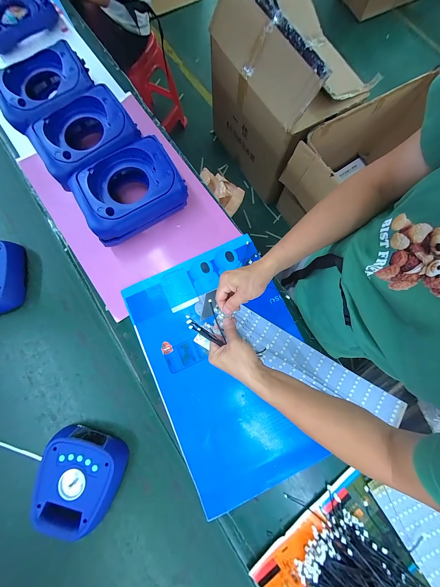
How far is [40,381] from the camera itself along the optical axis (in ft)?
1.542

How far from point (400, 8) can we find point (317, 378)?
2376 mm

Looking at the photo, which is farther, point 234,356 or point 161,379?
point 161,379

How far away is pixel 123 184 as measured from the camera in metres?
0.539

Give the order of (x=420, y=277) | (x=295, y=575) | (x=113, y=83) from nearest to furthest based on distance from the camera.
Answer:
(x=420, y=277) < (x=295, y=575) < (x=113, y=83)

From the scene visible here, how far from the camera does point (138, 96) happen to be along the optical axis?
600mm

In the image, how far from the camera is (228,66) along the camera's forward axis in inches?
36.69

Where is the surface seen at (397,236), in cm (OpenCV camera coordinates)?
(20.7, -6.6, 24.6)

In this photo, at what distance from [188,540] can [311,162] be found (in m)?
1.196

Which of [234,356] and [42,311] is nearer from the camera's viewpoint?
[234,356]

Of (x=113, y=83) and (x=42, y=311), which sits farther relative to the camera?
(x=113, y=83)

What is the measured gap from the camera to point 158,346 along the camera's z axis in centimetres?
48.4

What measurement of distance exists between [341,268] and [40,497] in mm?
679

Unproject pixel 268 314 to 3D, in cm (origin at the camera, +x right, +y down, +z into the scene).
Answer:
(11.3, 4.9, 49.8)

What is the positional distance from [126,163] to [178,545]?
81.0 centimetres

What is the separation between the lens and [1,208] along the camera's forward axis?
0.555 metres

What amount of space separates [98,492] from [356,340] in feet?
1.779

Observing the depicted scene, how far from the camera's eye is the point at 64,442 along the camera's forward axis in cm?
41.7

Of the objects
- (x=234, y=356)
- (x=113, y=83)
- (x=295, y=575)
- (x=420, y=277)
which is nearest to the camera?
(x=420, y=277)

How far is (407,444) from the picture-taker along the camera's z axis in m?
0.262

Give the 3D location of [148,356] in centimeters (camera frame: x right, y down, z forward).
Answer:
(-16.2, 14.4, 48.0)

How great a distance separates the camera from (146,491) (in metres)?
0.440

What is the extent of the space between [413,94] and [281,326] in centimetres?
120.1
